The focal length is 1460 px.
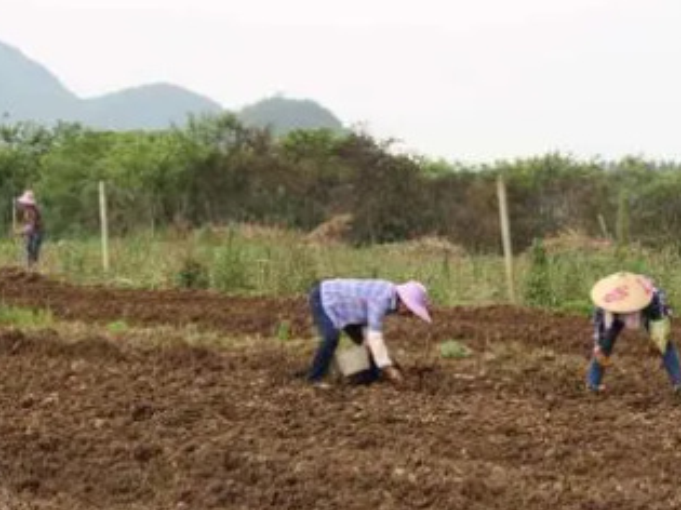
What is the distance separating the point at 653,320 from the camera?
7806 mm

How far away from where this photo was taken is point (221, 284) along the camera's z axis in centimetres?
1543

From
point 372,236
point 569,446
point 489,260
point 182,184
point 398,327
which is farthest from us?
point 182,184

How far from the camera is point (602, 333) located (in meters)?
8.10

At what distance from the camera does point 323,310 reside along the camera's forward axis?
27.0ft

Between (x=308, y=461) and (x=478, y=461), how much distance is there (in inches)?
30.8

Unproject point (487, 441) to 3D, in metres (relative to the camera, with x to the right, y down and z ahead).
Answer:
(0.70, 0.89, 7.00)

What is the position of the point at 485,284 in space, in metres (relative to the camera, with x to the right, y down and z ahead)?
(1.43, 0.29, 14.55)

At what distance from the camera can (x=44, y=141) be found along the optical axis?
1197 inches

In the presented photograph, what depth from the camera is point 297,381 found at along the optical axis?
28.0 ft

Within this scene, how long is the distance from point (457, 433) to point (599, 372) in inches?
56.9

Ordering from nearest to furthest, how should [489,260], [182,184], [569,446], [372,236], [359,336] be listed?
[569,446]
[359,336]
[489,260]
[372,236]
[182,184]

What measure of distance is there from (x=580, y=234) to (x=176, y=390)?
40.5 ft

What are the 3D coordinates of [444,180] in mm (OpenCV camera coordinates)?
(1676, -1208, 23794)

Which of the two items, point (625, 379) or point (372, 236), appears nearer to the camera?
point (625, 379)

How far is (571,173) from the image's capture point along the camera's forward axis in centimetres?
2515

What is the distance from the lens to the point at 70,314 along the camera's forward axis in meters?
12.4

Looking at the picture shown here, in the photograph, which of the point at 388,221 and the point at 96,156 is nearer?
the point at 388,221

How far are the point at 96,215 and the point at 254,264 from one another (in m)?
9.70

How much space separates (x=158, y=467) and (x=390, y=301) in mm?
2101

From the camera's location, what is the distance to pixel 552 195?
2263cm

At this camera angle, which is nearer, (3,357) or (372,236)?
(3,357)

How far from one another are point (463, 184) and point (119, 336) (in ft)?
46.1
